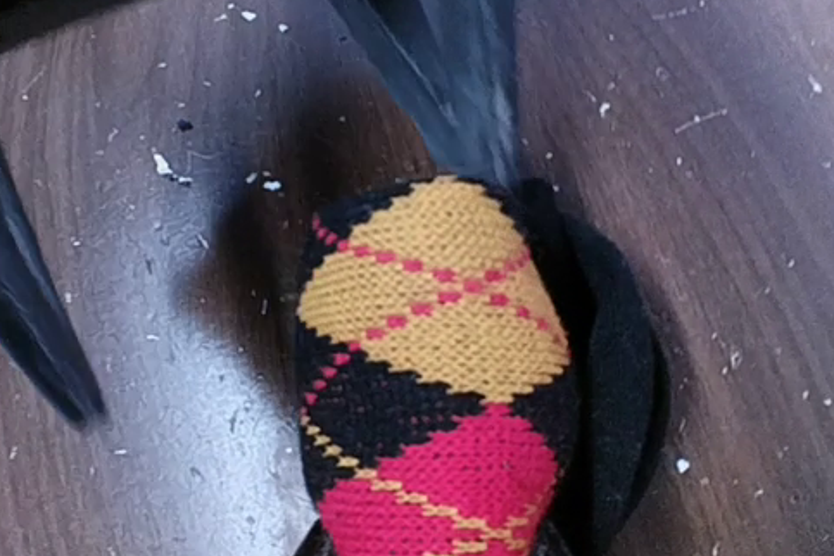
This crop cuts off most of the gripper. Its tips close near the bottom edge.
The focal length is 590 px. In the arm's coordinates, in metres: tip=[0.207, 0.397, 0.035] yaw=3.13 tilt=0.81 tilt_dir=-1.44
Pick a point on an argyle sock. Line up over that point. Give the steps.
Argyle sock: at (437, 380)
Going straight down, the gripper lands at: (433, 543)
Gap right in the image ~ 0.005 m
Gap up in the image ~ 0.026 m
Image right, in the arm's axes = (cos(yaw), sin(yaw)) = (cos(3.13), sin(3.13)) = (-1.000, 0.012)
Image up, in the arm's axes = (-sin(yaw), cos(yaw)) = (-0.012, -1.000)
Move = gap right * image right + gap up * image up = 0.005 * (-1.000, 0.012) + 0.026 * (-0.012, -1.000) = (-0.005, -0.026) m
Target = tip + move = (0.207, 0.397) + (-0.005, -0.026) = (0.202, 0.371) m
Length of the move = sqrt((-0.005)**2 + (-0.026)**2) = 0.026 m
Lined up before moving (within 0.02 m)? 0.026 >= 0.02, so no
